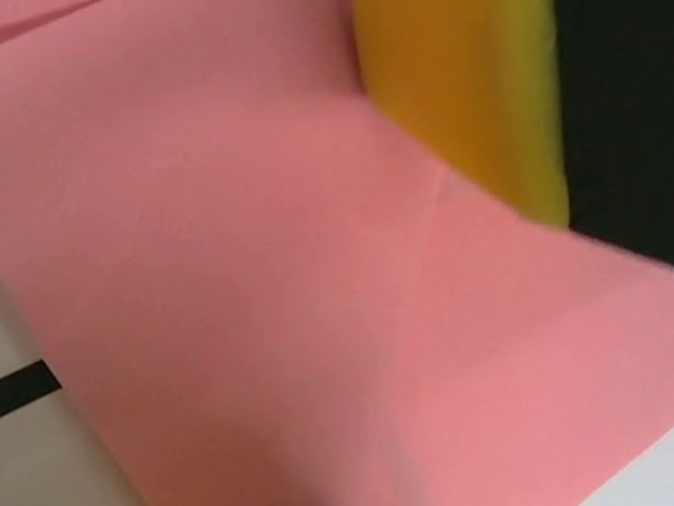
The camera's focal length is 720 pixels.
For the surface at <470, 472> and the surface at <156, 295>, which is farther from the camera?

the surface at <470, 472>

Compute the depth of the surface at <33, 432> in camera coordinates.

roughly 7.8 centimeters

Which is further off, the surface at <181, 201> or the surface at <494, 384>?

the surface at <494, 384>

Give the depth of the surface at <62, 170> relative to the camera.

roughly 8.0 centimeters

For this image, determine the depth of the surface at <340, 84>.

roughly 9.7 centimeters

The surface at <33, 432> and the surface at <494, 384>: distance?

roughly 6.6 centimeters

